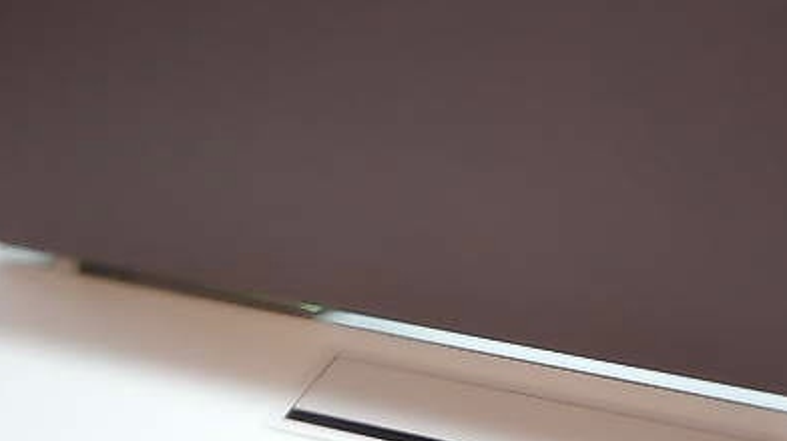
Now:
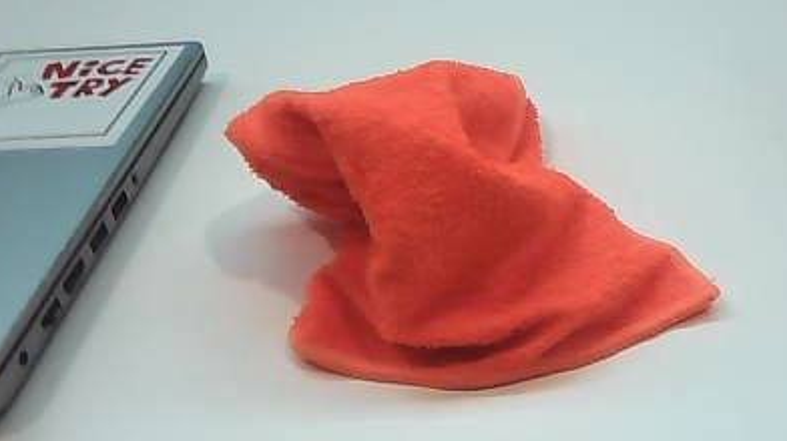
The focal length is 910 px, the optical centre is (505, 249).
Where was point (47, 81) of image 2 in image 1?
out of view
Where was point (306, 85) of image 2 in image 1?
out of view
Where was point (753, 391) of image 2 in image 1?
out of view
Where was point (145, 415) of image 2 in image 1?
out of view
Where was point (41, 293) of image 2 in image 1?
out of view
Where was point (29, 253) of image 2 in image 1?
out of view
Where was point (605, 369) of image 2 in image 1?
out of view
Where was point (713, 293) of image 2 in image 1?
out of view
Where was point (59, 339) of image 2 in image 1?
out of view
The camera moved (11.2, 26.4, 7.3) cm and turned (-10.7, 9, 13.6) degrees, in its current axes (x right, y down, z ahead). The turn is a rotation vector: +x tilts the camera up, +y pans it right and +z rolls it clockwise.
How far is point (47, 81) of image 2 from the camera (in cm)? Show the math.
Same point in image 1: out of view, so can't triangulate
Depth by eye ≈ 40.9 cm
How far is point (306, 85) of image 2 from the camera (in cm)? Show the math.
Same point in image 1: out of view, so can't triangulate
Depth by eye ≈ 42.9 cm
